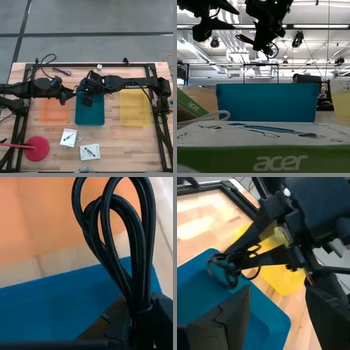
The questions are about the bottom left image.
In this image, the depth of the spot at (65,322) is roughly 283mm.
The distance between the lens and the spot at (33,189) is 338mm.
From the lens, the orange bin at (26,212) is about 327mm away.
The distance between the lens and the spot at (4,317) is 284mm.
